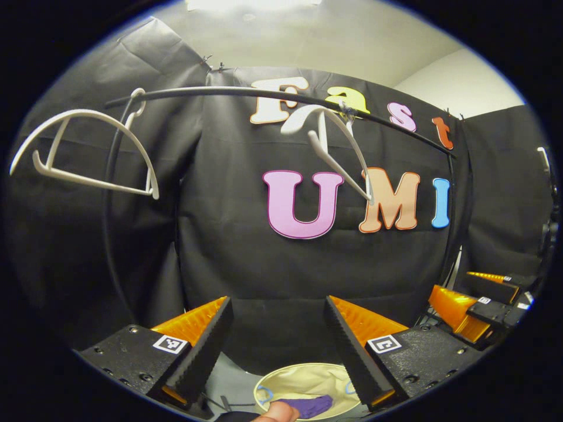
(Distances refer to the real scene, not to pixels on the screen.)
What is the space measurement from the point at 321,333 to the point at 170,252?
0.762m

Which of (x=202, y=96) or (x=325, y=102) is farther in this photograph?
(x=202, y=96)

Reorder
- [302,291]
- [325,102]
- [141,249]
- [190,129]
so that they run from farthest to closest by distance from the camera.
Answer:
[302,291], [190,129], [141,249], [325,102]

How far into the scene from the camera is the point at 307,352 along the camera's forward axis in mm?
679

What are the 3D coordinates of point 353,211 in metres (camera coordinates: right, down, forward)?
(0.270, 0.003, 0.667)

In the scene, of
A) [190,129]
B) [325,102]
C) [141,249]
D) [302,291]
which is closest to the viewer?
[325,102]

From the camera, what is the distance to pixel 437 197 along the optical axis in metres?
0.658

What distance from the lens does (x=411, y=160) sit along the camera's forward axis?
68.3 centimetres

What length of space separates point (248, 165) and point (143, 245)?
0.479 m

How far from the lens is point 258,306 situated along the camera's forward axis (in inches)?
25.61

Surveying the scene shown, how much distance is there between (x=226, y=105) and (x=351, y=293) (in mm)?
1062

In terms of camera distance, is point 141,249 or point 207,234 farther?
point 207,234

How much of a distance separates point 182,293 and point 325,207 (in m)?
0.670

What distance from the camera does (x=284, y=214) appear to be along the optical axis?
660 millimetres

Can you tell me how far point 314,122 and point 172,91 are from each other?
1.954 feet

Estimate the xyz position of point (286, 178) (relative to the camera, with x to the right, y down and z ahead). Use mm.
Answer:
(18, -132, 659)

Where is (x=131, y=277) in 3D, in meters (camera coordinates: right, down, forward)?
(-0.446, 0.220, 0.388)

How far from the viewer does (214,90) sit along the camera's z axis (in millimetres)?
218

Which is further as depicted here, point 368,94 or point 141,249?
point 368,94

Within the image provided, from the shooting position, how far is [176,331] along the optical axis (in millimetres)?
73

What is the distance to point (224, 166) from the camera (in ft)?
2.138

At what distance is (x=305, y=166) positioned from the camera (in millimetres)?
666

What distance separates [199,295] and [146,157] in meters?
0.616
